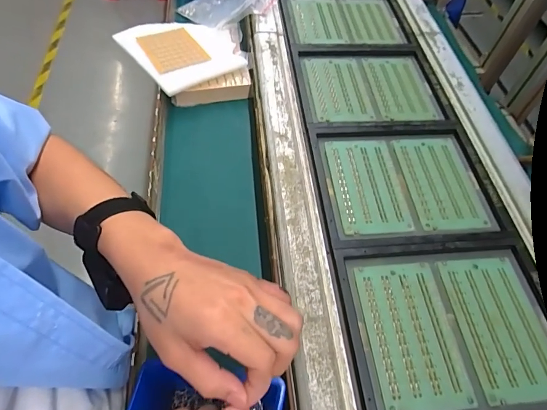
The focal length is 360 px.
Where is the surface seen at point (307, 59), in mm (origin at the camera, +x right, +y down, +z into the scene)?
(54, -233, 577)

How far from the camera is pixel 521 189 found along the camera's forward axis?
443 millimetres

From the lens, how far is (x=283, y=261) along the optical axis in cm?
38.0

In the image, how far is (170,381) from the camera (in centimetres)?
35.5

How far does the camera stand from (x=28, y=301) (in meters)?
0.21

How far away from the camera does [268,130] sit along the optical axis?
0.48 metres

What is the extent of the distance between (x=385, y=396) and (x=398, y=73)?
1.532 ft

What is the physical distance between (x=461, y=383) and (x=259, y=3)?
0.63 metres

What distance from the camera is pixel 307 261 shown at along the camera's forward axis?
37.9 cm

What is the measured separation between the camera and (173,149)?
0.56 meters

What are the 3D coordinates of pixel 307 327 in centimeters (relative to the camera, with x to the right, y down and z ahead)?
(3.2, 11.6, 34.4)

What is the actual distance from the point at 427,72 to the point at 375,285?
14.88 inches

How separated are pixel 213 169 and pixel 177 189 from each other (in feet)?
0.21

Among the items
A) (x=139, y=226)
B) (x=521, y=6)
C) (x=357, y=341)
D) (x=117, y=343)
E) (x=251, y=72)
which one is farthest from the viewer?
(x=521, y=6)

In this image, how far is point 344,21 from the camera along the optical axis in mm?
645

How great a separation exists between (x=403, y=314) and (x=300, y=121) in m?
0.28

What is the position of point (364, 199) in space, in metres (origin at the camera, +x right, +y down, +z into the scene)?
(0.110, -0.007, 0.436)

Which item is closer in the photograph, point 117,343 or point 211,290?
point 211,290

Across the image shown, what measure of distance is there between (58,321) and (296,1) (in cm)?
65.4

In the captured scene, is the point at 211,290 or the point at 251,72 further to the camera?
the point at 251,72

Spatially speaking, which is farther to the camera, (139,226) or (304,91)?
(304,91)

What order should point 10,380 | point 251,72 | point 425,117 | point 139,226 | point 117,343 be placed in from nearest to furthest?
point 10,380
point 117,343
point 139,226
point 425,117
point 251,72

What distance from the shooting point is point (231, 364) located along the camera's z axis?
0.845 feet
